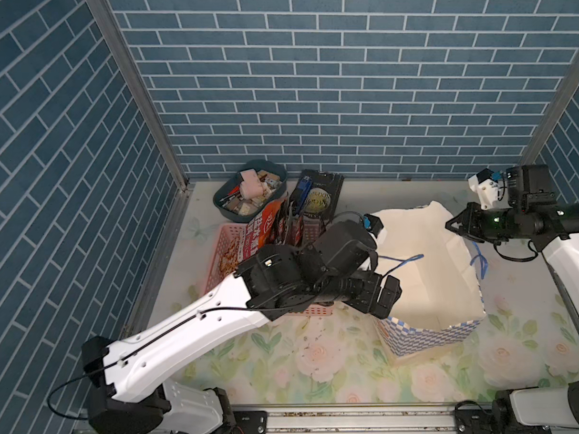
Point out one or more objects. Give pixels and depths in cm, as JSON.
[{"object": "dark teal plastic bin", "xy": [232, 200], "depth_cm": 114.3}]
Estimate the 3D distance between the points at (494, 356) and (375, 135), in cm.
70.6
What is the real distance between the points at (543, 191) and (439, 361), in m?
0.485
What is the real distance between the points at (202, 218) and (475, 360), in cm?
89.1
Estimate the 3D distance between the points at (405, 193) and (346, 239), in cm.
82.1
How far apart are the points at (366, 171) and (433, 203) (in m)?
0.493
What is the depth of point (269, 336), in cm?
88.7
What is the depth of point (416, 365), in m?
0.848
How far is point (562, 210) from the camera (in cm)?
52.5
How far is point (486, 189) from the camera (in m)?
0.709
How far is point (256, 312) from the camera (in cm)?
40.5
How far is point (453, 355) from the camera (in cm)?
85.6
